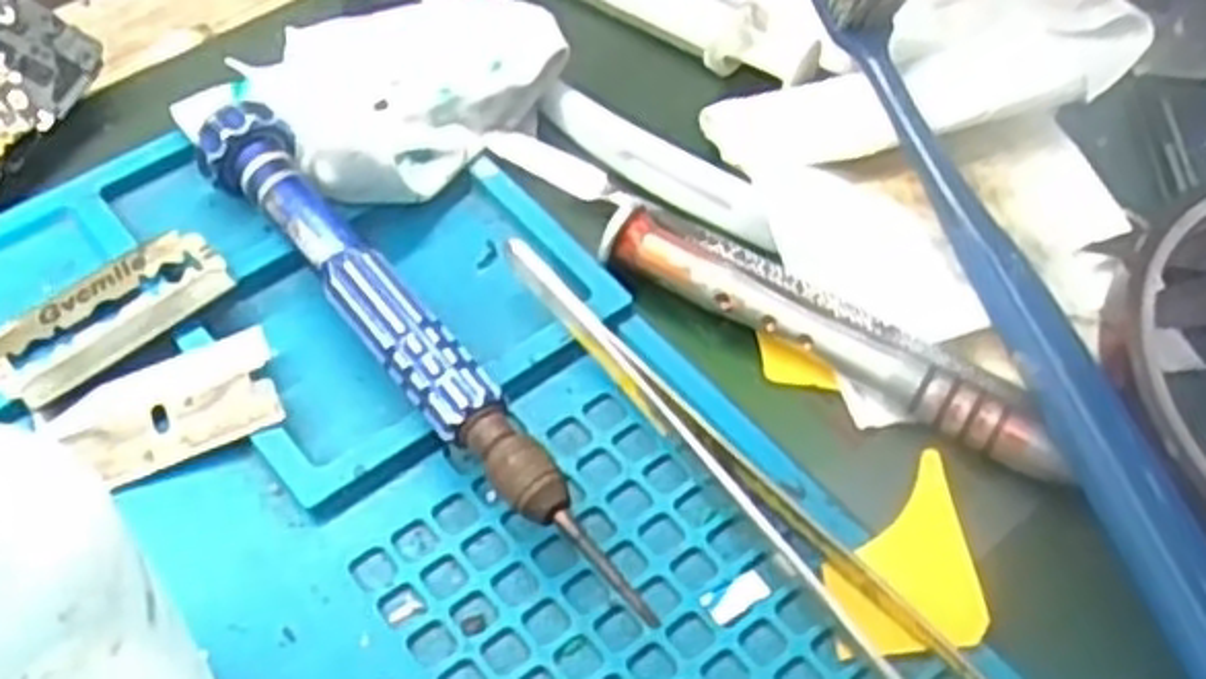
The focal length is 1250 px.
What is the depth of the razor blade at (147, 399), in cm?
20.9
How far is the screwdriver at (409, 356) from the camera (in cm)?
21.3
